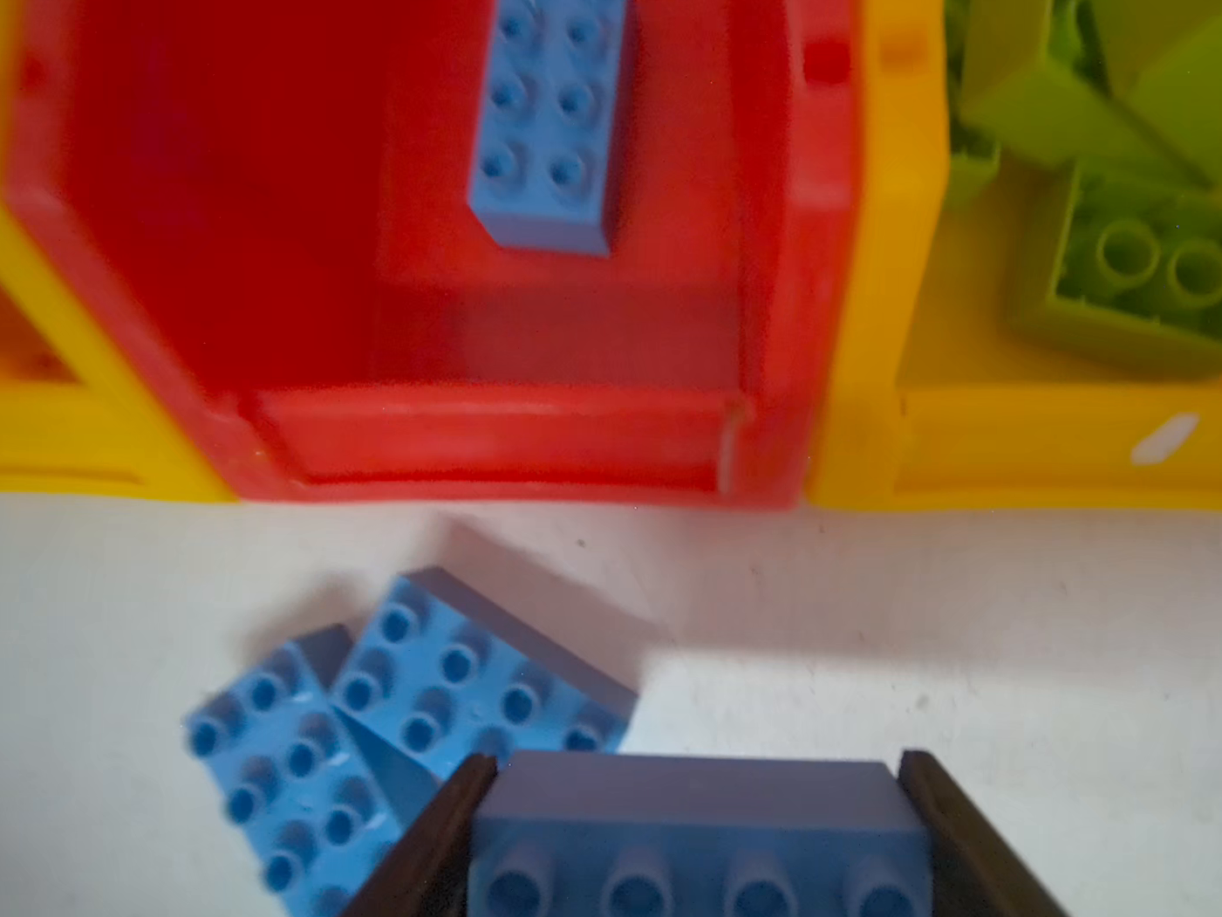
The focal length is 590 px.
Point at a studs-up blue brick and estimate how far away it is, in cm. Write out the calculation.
Pixel: (563, 31)
Endpoints: (483, 88), (626, 102)
Size in the image = sqrt((626 - 483)^2 + (102 - 88)^2) = 144 px
Physical size: about 3.4 cm
Distance from the camera = focal length * physical size / size in the image = 590 * 3.4 / 144 = 13.9 cm
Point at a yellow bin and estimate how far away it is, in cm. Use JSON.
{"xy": [940, 409], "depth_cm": 11.0}
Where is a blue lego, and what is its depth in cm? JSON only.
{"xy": [324, 795], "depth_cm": 13.1}
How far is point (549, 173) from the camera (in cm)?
13.7
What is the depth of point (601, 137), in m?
0.140
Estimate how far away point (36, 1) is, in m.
0.085
